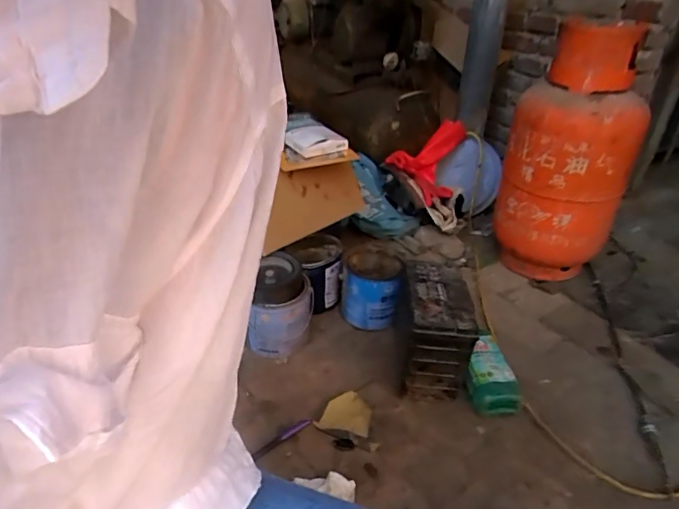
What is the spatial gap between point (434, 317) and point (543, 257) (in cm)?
58.6

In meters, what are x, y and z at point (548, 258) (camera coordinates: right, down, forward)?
(0.582, 0.011, 1.328)

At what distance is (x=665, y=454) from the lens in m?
0.896

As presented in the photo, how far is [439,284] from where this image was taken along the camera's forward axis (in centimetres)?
102.5

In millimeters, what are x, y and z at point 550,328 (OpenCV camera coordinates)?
(553, 195, 1252)

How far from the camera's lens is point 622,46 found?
3.648 feet

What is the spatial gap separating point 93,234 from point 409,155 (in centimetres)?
153.4

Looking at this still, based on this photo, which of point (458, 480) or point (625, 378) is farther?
point (625, 378)

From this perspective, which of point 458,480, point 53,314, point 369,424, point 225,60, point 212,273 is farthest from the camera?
point 369,424

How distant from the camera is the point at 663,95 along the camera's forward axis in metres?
1.454

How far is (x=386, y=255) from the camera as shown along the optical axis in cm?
120.4

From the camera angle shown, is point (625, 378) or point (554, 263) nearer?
point (625, 378)

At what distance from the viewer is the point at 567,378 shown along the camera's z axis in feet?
3.501

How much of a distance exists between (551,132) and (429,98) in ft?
1.984

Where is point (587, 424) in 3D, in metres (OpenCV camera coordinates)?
(0.499, 0.342, 0.959)

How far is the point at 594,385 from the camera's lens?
1.033m

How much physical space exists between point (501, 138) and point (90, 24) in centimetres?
191.1

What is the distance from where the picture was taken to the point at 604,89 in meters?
1.169

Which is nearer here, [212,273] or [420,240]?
[212,273]

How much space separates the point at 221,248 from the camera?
23.6 cm

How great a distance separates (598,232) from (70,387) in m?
1.393

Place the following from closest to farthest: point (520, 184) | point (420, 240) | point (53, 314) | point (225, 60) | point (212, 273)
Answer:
point (53, 314) → point (225, 60) → point (212, 273) → point (520, 184) → point (420, 240)
